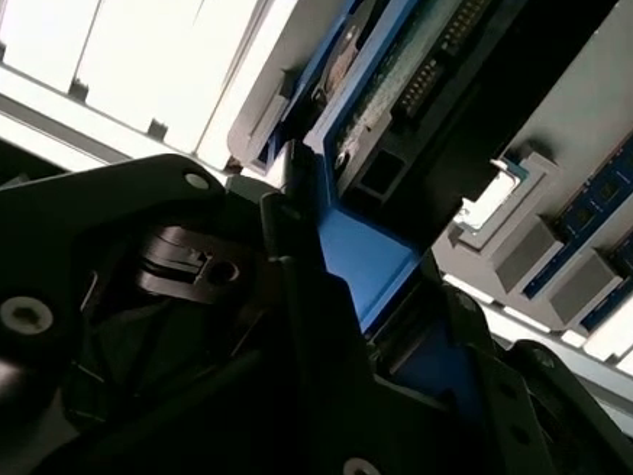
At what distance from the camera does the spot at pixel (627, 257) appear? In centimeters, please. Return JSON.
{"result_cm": 27.6}
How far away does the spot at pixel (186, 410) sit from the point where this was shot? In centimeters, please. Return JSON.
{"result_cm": 7.2}
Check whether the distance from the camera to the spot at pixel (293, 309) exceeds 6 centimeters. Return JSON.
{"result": true}
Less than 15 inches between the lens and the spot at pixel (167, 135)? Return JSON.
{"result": true}
